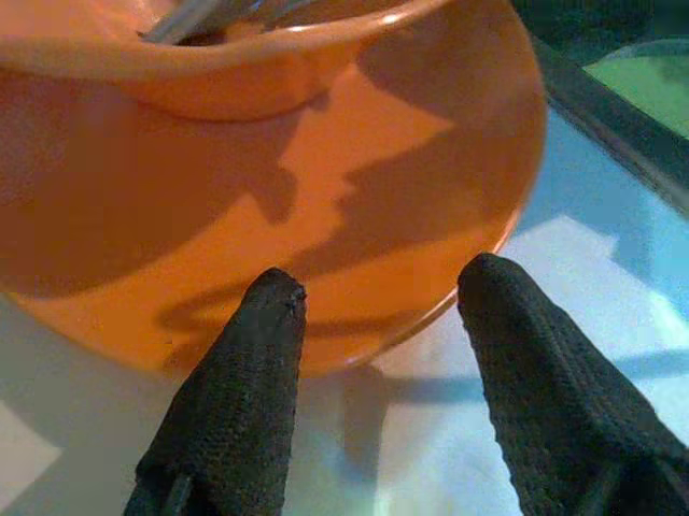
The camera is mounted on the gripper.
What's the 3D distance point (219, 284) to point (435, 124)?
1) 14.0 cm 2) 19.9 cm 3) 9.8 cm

3) 9.8 cm

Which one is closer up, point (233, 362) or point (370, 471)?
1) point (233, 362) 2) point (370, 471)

1) point (233, 362)

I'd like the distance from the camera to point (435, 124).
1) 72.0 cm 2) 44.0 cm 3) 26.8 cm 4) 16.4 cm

4) 16.4 cm

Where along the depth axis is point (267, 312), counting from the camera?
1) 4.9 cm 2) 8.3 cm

2) 8.3 cm

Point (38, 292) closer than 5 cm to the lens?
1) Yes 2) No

2) No

